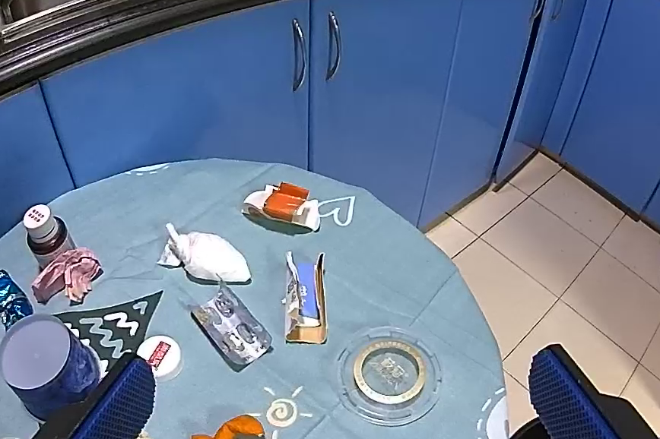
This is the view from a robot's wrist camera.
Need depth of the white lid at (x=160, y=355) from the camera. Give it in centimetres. The camera is 34.7 cm from the white lid at (x=160, y=355).
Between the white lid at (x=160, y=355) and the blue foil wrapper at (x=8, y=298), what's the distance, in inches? Close to 6.7 in.
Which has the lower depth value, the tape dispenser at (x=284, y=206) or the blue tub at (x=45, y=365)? I'd say the blue tub.
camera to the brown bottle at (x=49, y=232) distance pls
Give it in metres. Estimated at 0.376 m.
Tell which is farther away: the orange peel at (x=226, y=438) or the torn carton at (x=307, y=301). The farther one is the torn carton.
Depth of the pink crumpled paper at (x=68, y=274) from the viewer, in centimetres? Roughly 38.4 cm from the viewpoint.
